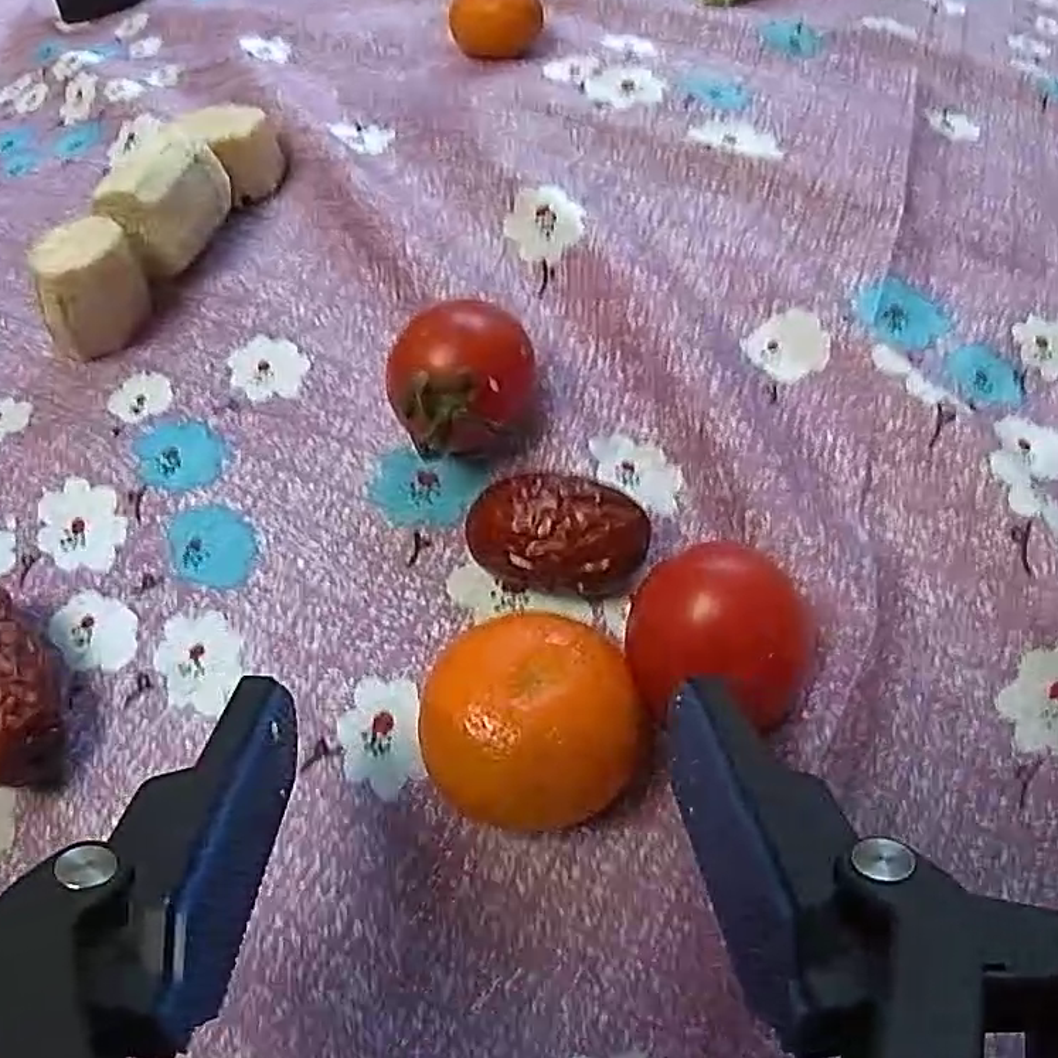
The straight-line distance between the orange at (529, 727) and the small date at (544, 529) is 4.1 cm.
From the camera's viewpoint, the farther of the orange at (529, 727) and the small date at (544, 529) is the small date.
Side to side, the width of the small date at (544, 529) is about 2.1 cm.
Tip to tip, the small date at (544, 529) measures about 3.3 cm.
